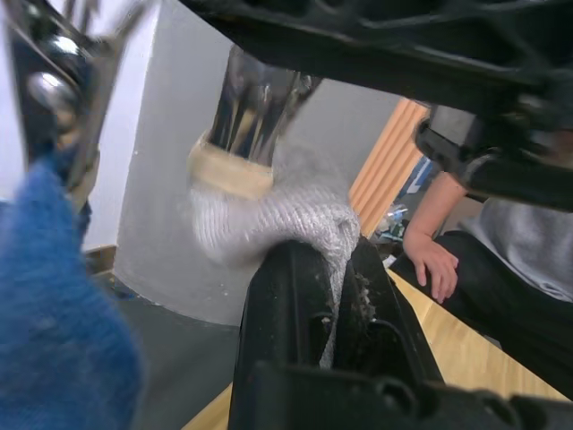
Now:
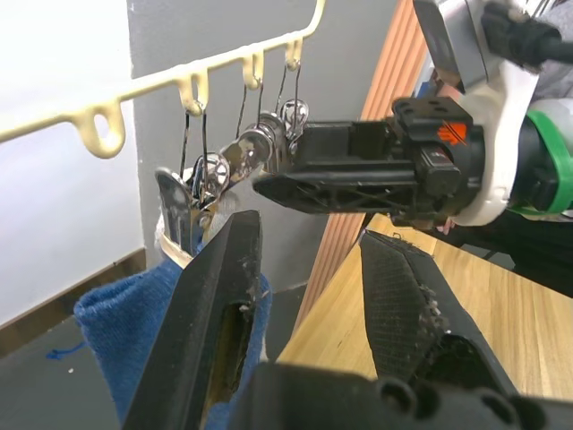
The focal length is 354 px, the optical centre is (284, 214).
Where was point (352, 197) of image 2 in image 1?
moved
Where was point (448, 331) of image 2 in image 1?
on the gripper
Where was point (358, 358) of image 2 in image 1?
hidden
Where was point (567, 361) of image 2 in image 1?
out of view
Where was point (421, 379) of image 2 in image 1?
on the gripper
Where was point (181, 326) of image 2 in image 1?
on the gripper
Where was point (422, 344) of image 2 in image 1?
on the gripper
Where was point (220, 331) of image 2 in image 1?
on the gripper
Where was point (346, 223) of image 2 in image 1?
hidden
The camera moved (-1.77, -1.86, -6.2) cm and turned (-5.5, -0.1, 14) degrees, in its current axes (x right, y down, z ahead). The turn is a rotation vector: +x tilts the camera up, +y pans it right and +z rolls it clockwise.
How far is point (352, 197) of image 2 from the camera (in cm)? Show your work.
In image 1: it moved, so can't triangulate
Estimated depth ≈ 14.7 cm
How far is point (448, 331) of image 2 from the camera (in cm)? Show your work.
In image 1: it moves with the camera, so can't triangulate
Estimated depth ≈ 6.1 cm
